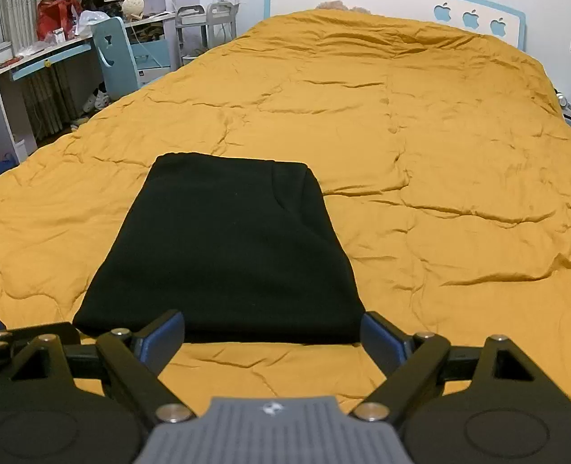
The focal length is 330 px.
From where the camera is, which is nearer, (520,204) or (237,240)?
(237,240)

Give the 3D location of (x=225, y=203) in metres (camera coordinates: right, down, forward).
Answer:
(-0.077, -0.037, 0.425)

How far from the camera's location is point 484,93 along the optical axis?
1057 mm

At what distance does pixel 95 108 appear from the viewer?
88.37 inches

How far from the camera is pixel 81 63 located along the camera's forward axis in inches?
85.75

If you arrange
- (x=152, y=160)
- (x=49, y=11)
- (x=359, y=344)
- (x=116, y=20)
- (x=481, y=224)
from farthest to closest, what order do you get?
(x=49, y=11)
(x=116, y=20)
(x=152, y=160)
(x=481, y=224)
(x=359, y=344)

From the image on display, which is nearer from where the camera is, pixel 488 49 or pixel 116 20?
pixel 116 20

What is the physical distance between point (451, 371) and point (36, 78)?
114.66 inches

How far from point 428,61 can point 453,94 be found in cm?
41.4

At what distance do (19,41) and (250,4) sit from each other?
5.668ft

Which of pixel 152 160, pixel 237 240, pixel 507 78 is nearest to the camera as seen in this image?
pixel 237 240

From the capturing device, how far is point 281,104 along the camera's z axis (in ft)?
2.716

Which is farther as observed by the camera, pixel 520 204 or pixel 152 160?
pixel 152 160

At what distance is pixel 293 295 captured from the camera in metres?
0.308

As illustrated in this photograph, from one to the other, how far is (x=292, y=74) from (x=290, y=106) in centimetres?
37.7

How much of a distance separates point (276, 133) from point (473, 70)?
3.835ft

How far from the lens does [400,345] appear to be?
98 mm

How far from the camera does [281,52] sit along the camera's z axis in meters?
1.315

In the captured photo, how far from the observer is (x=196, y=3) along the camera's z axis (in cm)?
180.8

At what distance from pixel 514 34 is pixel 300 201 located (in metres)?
1.919

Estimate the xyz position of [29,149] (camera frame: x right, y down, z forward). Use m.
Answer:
(-1.869, -0.609, 1.883)

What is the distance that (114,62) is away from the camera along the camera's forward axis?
1149 millimetres

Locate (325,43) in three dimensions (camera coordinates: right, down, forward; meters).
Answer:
(0.192, -0.870, 1.377)
